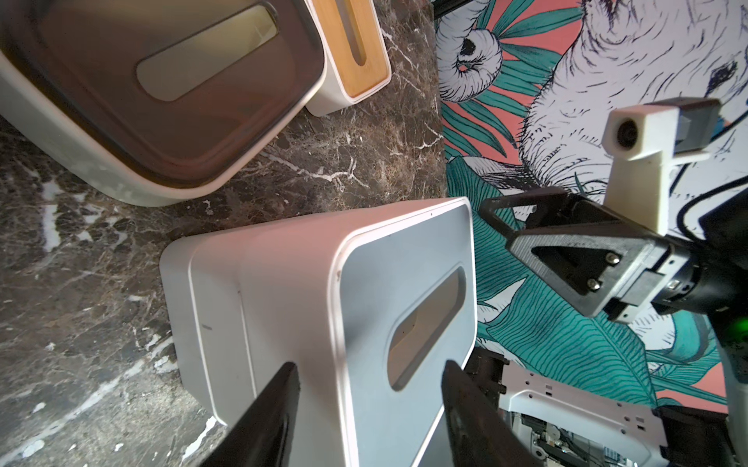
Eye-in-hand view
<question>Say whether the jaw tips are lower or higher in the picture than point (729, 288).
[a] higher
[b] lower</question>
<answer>[b] lower</answer>
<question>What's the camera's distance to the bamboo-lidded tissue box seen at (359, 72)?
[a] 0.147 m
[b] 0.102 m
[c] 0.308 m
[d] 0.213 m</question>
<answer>[c] 0.308 m</answer>
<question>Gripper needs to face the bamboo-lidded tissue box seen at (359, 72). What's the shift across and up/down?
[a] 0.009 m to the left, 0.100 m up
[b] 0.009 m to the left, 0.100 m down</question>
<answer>[a] 0.009 m to the left, 0.100 m up</answer>
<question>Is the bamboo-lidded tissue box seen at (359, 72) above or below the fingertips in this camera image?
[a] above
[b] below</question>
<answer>[a] above</answer>
